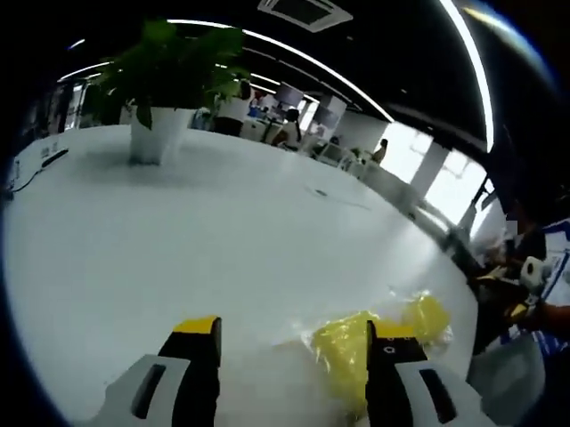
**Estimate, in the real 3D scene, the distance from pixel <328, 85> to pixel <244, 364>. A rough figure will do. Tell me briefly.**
Around 243 inches.

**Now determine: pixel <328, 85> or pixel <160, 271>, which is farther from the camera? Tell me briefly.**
Pixel <328, 85> sits farther back.

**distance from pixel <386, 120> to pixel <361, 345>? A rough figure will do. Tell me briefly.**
About 252 inches.

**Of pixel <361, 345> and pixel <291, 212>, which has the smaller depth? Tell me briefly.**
Pixel <361, 345> is closest.

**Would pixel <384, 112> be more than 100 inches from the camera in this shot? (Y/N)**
Y.

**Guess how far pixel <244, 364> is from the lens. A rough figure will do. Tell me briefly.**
5 inches, roughly.

